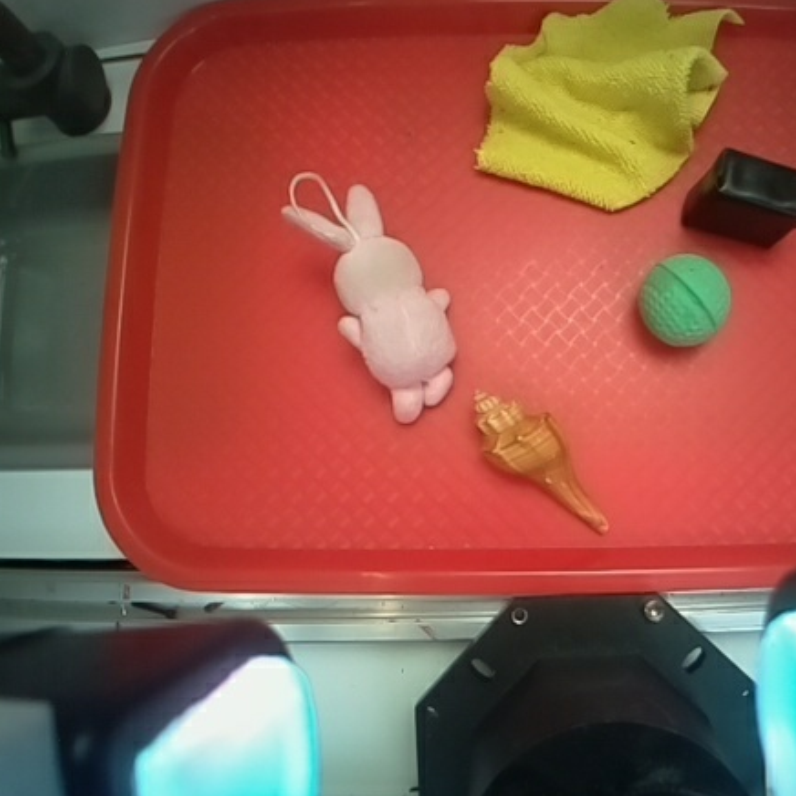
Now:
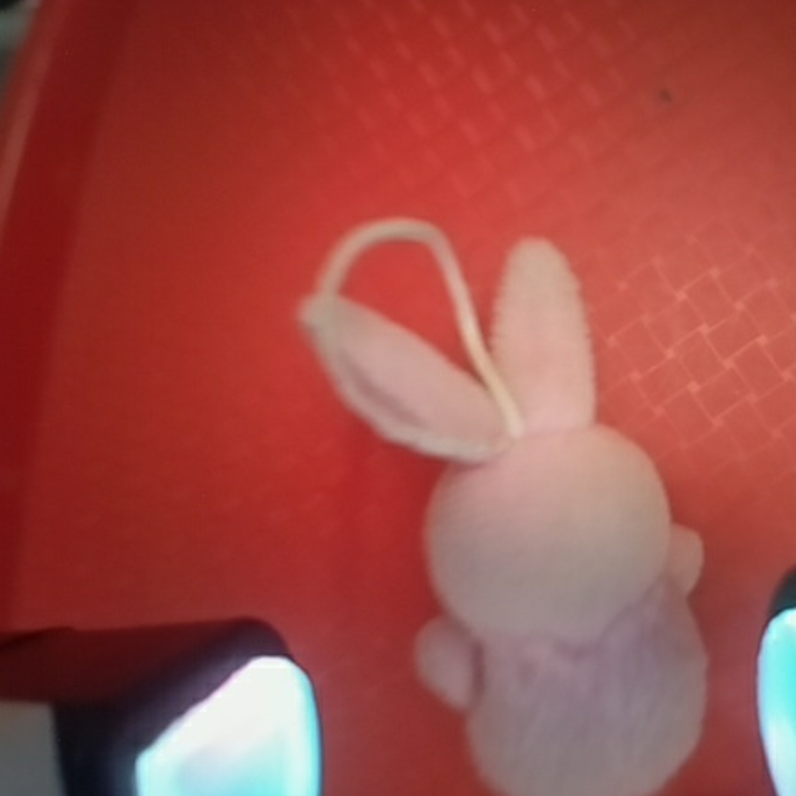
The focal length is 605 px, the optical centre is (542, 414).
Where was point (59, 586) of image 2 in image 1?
[171, 381]
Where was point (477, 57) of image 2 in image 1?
[331, 131]
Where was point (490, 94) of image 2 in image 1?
[338, 144]
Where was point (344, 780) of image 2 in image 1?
[316, 431]
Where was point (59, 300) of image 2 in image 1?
[160, 256]
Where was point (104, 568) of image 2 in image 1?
[194, 366]
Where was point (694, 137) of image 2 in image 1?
[420, 147]
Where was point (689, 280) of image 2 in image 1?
[427, 199]
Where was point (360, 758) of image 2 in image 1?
[323, 419]
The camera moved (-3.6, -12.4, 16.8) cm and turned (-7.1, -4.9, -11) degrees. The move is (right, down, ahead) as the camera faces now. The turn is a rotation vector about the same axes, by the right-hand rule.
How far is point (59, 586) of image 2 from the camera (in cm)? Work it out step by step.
Same point in image 1: (171, 381)
Lens distortion: too large to triangulate
Depth by eye ≈ 12.9 cm
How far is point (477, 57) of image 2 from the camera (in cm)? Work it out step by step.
Same point in image 1: (331, 131)
Lens distortion: too large to triangulate
Depth by eye ≈ 12.2 cm
